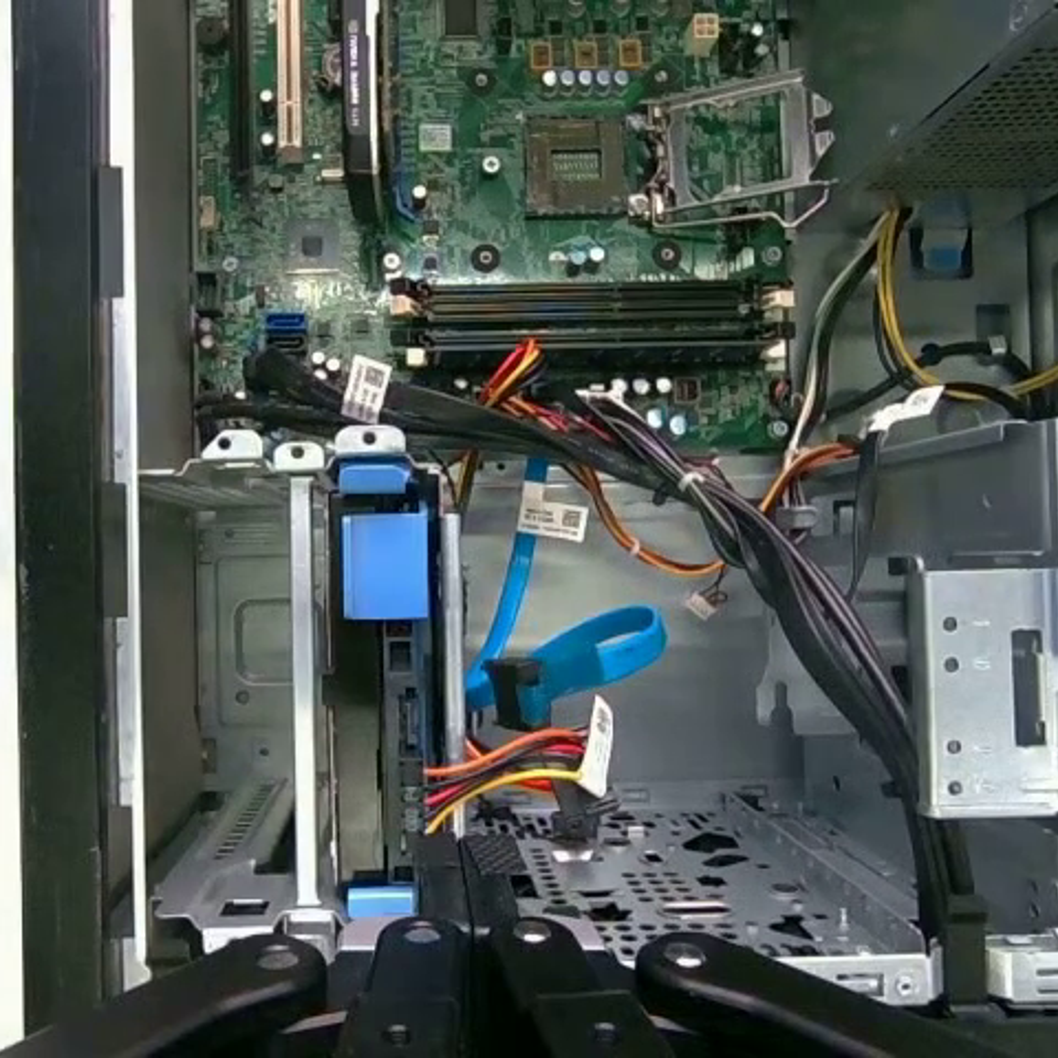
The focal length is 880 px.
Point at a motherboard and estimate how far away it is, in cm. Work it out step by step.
Pixel: (446, 181)
Opposite edges: (197, 224), (781, 224)
Span in pixels = 781 - 197 = 584 px
Actual span: about 23.9 cm
Distance = focal length * actual span / span in pixels = 880 * 23.9 / 584 = 36.0 cm
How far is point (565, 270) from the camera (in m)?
0.36
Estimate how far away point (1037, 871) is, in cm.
22.3
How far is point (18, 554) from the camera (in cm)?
20.1
